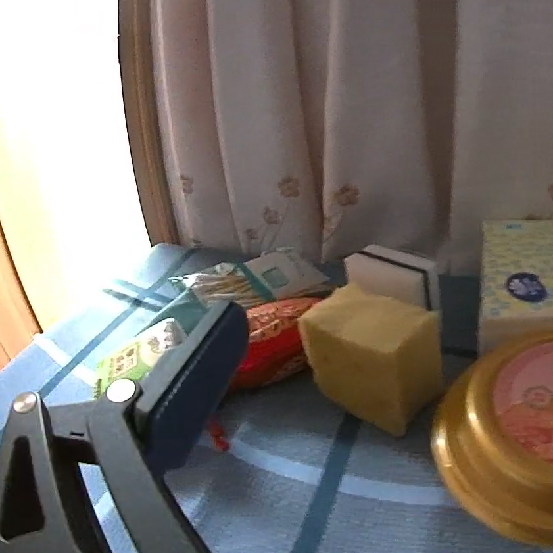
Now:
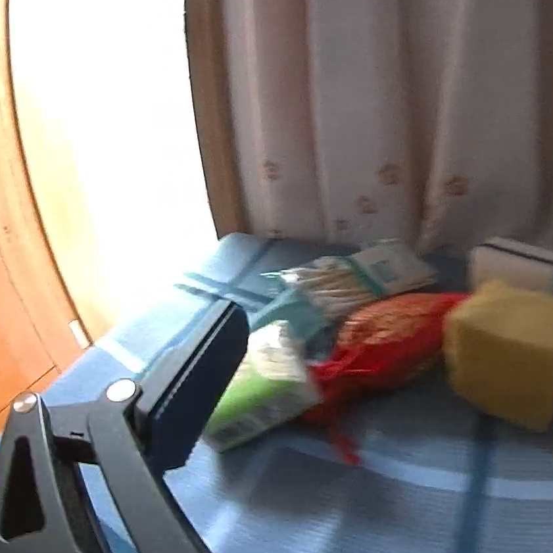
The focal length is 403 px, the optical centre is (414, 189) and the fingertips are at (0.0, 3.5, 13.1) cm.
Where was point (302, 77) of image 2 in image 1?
[209, 92]
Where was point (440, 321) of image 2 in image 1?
[297, 323]
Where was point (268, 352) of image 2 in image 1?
[155, 344]
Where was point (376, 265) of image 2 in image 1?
[268, 272]
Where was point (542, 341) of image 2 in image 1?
[377, 345]
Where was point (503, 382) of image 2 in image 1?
[350, 382]
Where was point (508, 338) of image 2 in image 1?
[348, 341]
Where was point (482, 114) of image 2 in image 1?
[365, 125]
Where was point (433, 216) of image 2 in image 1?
[329, 225]
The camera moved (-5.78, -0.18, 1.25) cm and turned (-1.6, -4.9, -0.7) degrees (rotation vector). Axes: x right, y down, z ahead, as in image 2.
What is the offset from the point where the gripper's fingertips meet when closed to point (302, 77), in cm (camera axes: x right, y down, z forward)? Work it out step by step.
Same point in image 1: (209, 92)
Lens distortion: too large to triangulate
Depth by eye ≈ 29.1 cm
Right of the camera ≈ -8.5 cm
Down from the camera ≈ -8.5 cm
Offset = (right, down, depth) − fingertips = (-8.5, -8.5, 29.1) − (0.0, 3.5, 13.1) = (-8.5, -12.0, 16.0) cm
Between the fingers? no
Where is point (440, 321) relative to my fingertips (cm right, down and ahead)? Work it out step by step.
Same point in image 1: (297, 323)
Lens distortion: too large to triangulate
Depth by eye ≈ 20.7 cm
Right of the camera ≈ 1.4 cm
Down from the camera ≈ 7.1 cm
Offset = (right, down, depth) − fingertips = (1.4, 7.1, 20.7) − (0.0, 3.5, 13.1) = (1.4, 3.6, 7.6) cm
Between the fingers? no
